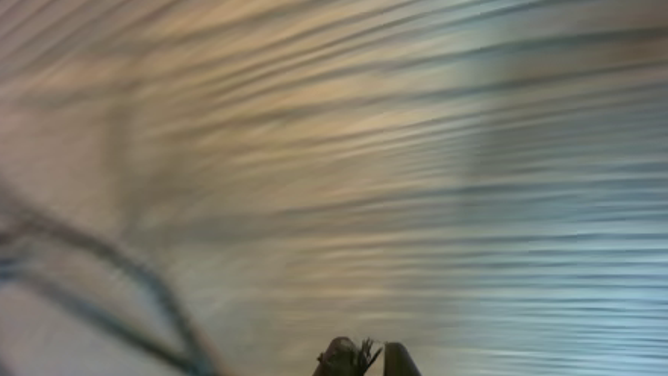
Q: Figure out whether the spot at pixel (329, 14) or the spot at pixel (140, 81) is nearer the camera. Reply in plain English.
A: The closer one is the spot at pixel (329, 14).
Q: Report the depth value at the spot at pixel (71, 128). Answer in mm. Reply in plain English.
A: Roughly 217 mm from the viewpoint.
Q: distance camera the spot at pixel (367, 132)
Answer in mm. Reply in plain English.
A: Depth: 151 mm.
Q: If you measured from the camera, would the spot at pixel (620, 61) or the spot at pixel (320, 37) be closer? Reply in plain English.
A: That would be the spot at pixel (620, 61).
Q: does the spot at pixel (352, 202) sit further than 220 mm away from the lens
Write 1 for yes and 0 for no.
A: 0
